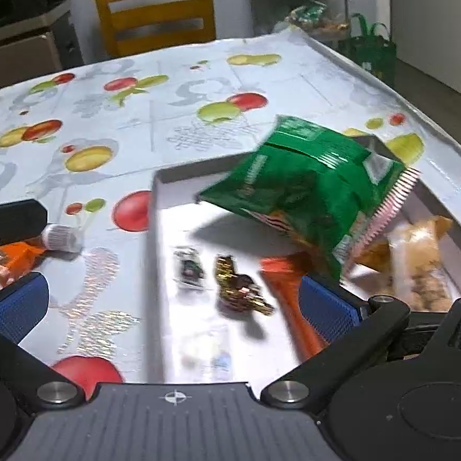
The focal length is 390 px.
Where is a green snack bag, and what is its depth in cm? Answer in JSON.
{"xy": [311, 183], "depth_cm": 21.9}
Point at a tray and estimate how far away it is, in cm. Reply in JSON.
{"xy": [249, 347], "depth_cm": 20.9}
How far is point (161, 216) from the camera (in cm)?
30.8
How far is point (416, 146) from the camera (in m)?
0.32
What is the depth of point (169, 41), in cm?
138.9
